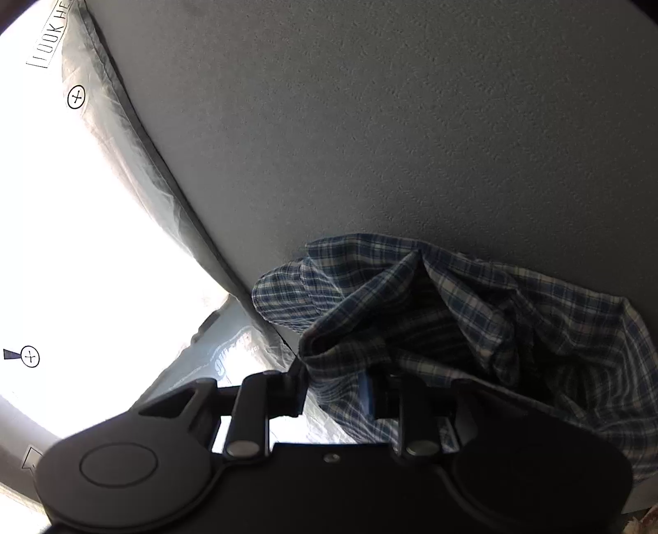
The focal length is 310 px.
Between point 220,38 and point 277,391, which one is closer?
point 277,391

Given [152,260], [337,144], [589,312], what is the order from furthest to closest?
1. [152,260]
2. [337,144]
3. [589,312]

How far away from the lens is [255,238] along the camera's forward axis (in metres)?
0.286

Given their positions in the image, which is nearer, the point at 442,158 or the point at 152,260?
the point at 442,158

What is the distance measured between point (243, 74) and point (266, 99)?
23mm

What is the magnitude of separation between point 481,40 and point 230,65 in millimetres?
140

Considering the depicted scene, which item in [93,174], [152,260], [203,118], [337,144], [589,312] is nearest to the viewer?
[589,312]

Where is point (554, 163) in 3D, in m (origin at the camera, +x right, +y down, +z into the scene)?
(0.081, -0.045, 0.085)

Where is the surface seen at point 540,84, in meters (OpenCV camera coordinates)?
(0.068, -0.066, 0.067)

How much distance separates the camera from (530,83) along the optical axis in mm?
70

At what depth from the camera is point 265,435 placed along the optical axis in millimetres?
61

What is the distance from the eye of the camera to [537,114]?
7.7 cm

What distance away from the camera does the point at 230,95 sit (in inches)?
6.24

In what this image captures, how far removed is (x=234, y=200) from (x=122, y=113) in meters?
0.186

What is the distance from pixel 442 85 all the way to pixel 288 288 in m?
0.186

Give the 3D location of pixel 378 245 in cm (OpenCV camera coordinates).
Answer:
(2.1, -1.9, 14.7)

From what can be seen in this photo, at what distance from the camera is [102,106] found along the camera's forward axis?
0.223 metres

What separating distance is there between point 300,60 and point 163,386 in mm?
421

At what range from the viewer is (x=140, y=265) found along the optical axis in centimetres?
31.5

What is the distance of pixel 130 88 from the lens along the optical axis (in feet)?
0.703

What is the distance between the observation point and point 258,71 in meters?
0.133

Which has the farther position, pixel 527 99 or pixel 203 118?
pixel 203 118

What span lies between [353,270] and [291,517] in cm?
12.3
